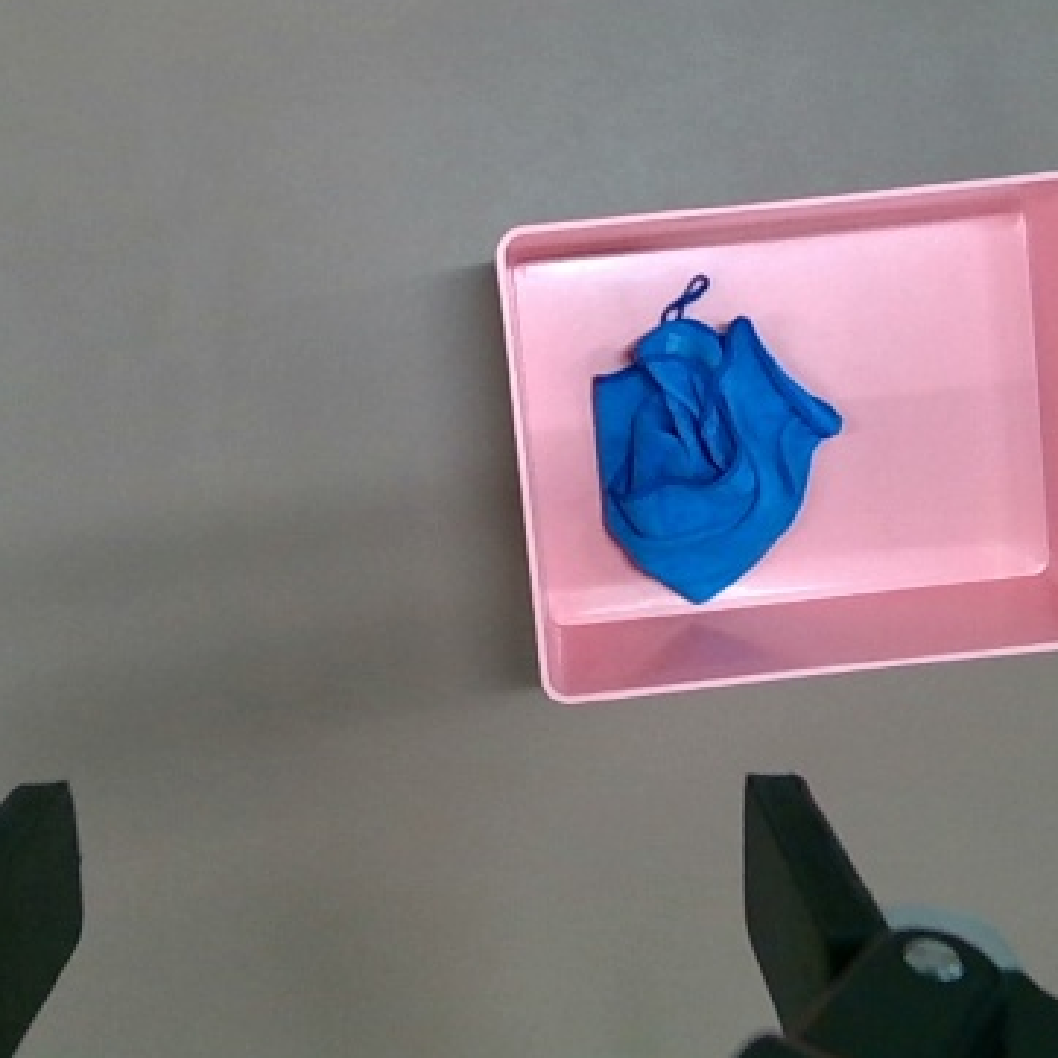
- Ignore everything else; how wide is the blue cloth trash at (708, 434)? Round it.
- 13 cm
